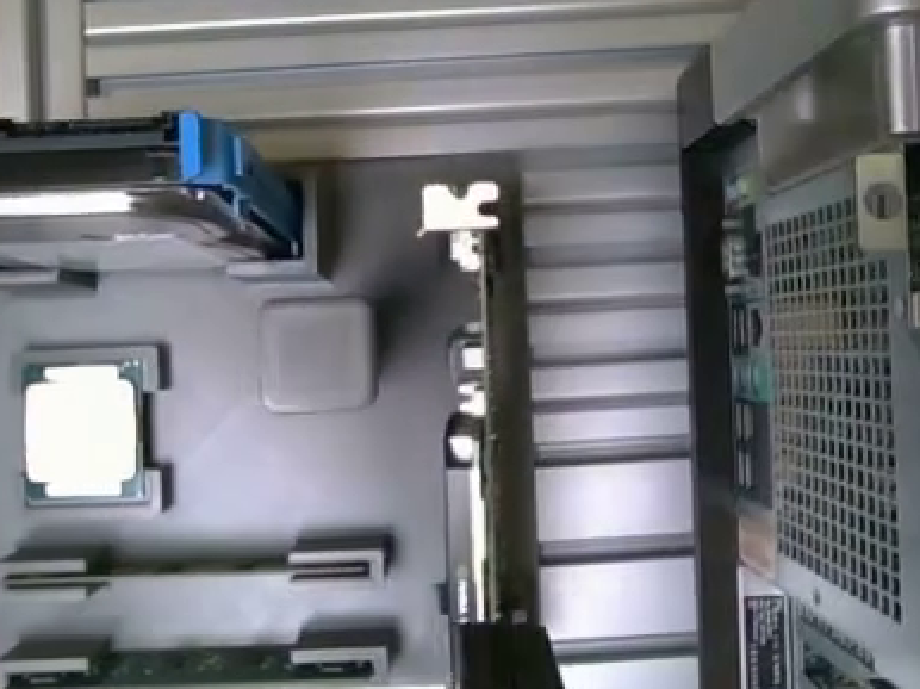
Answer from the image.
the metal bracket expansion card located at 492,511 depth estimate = 294 millimetres
